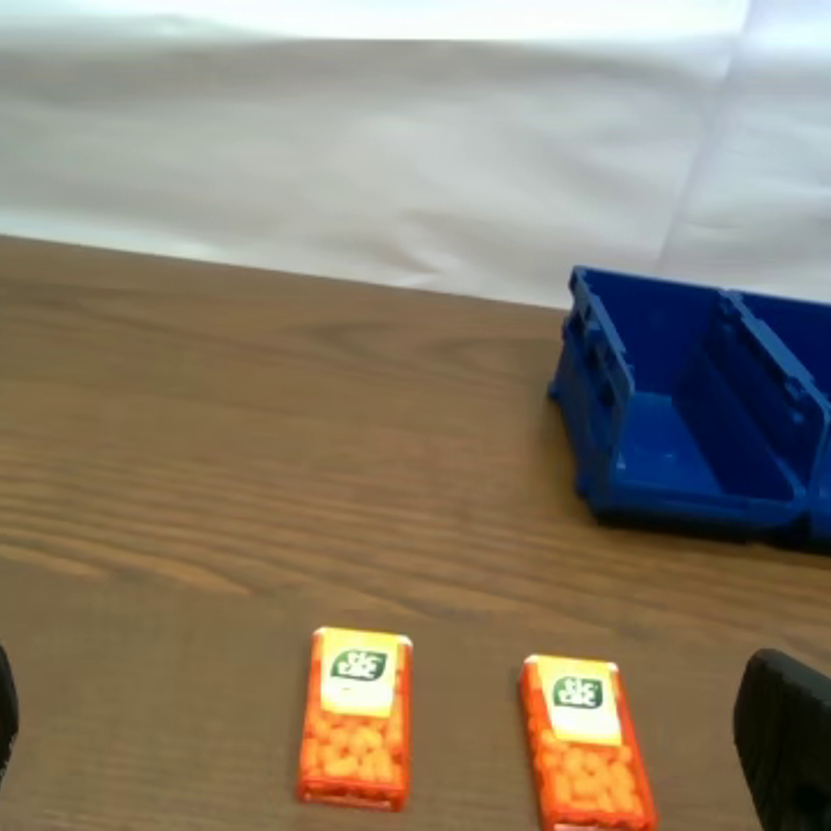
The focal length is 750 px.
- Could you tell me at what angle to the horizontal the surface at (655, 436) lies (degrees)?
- 2 degrees
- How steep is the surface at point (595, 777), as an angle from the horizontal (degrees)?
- 2 degrees
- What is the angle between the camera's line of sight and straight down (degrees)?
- 57 degrees
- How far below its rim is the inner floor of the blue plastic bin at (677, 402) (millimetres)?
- 79 millimeters
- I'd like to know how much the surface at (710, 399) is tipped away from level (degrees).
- 86 degrees
